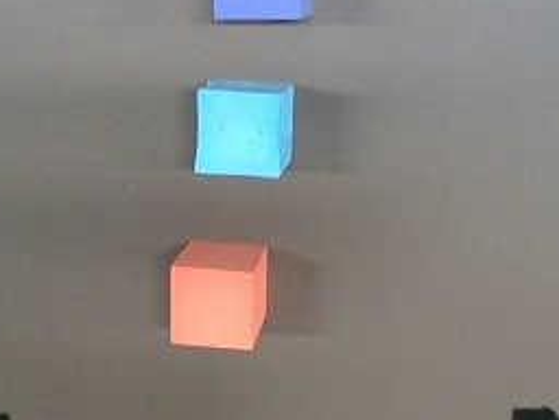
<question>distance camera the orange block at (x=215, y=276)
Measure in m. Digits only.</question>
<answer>0.620</answer>
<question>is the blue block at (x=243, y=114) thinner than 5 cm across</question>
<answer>No</answer>
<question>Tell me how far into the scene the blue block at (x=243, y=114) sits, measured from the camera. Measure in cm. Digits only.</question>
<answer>58.8</answer>
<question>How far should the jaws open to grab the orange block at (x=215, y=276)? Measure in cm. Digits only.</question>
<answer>7.0</answer>
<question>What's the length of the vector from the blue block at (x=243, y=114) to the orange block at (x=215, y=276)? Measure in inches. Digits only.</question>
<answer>4.9</answer>
